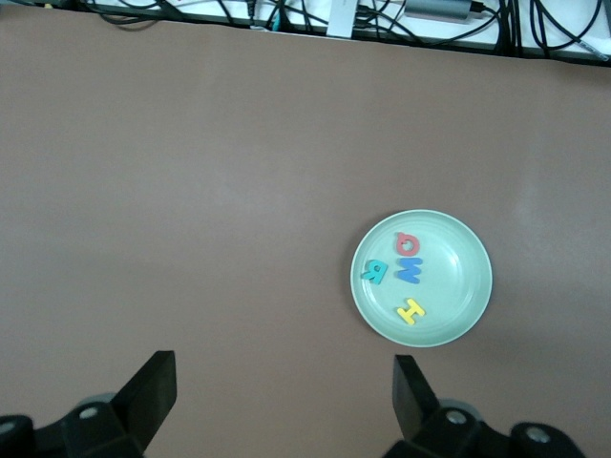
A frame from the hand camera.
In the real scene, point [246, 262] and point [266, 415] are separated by 245 millimetres, point to point.
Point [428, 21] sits 567 millimetres from the camera.
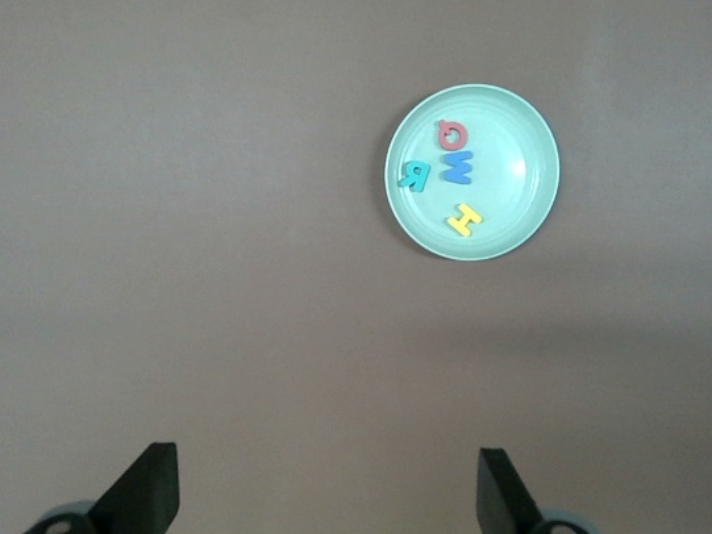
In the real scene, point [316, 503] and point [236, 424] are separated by 153 millimetres, point to point.
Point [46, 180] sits 631 millimetres from the camera.
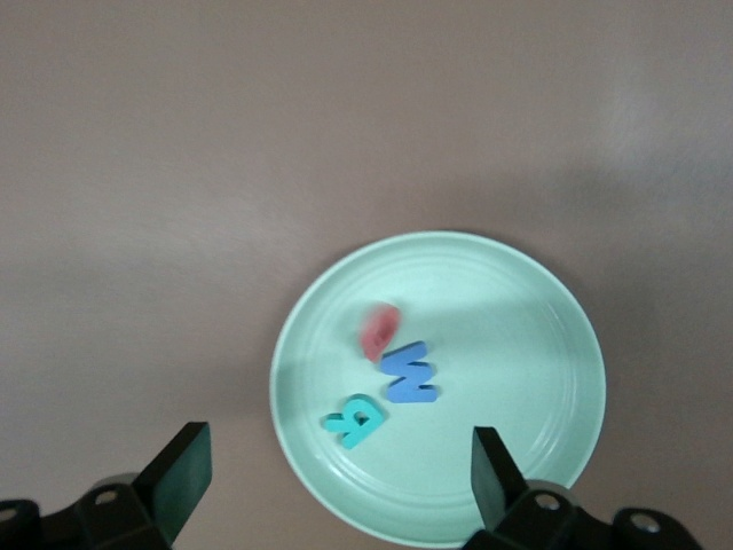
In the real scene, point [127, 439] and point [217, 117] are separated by 232 millimetres, point to point.
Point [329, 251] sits 287 millimetres from the camera.
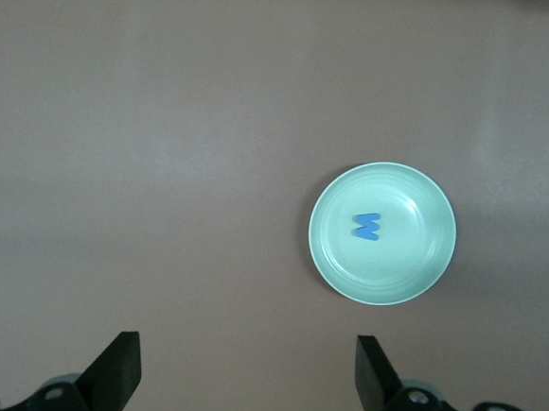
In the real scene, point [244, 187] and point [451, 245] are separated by 300 millimetres, point to point.
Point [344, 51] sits 521 millimetres from the camera.
